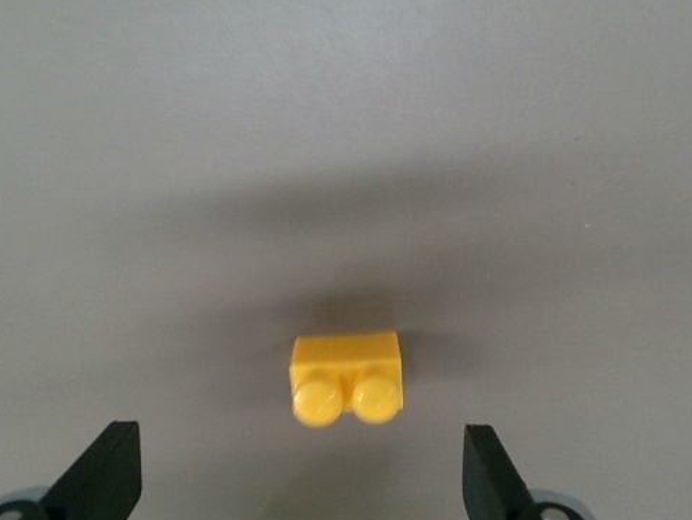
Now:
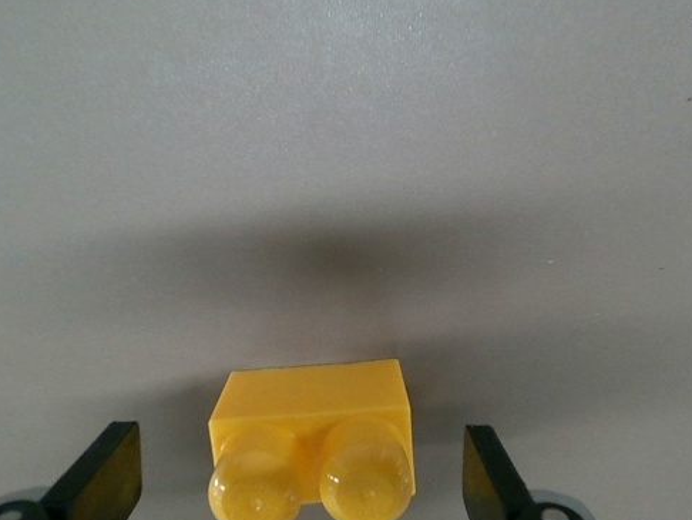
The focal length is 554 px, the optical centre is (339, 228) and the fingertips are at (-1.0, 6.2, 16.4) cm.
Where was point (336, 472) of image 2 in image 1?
[360, 394]
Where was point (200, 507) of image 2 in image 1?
[277, 417]
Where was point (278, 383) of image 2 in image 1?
[325, 345]
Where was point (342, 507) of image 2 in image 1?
[364, 411]
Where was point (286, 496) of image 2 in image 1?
[334, 404]
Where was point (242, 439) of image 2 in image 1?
[309, 374]
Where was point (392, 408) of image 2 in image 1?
[390, 361]
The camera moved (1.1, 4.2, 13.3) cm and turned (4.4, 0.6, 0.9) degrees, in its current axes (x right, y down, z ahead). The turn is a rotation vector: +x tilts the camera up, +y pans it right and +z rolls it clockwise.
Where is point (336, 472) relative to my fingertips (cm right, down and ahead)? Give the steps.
Same point in image 1: (360, 394)
Lens distortion: small
Without the rotation = (360, 394) rotated by (-4.4, -0.6, -0.9) degrees = (358, 441)
Parallax in y = 441 - 472 = -31 px
Pixels from centre = 441 - 228 = 213 px
Depth = (focal length × move down - pixels from centre × move ahead) / parallax = (554 × 4.2 - 213 × 13.3) / (-31) = (2326.8 - 2832.9) / (-31) = -506.1 / (-31) = 16.3 cm
Right of the camera = (x - centre x) × depth / focal length = (336 - 339) × 16.3 / 554 = -0.1 cm
Down from the camera = (y - centre y) × depth / focal length = (472 - 228) × 16.3 / 554 = 7.2 cm
Offset = (right, down, depth) - fingertips = (-0.1, 7.2, 16.3) - (-1.0, 6.2, 16.4) = (0.9, 1.0, -0.1) cm
Between the fingers? yes
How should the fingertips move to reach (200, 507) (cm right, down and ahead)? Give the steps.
Same point in image 1: (277, 417)
Lens distortion: small
Without the rotation = (277, 417) rotated by (-4.4, -0.6, -0.9) degrees = (273, 467)
Parallax in x = 273 - 200 = 73 px
Pixels from centre = 273 - 339 = -66 px
Depth = (focal length × move right - pixels from centre × move ahead) / parallax = (554 × 1.1 - (-66) × 13.3) / 73 = (609.4 - (-877.8)) / 73 = 1487.2 / 73 = 20.4 cm
Right of the camera ≈ -5.2 cm
Down from the camera ≈ 10.4 cm
Offset = (right, down, depth) - fingertips = (-5.2, 10.4, 20.4) - (-1.0, 6.2, 16.4) = (-4.2, 4.2, 4.0) cm
Between the fingers? no
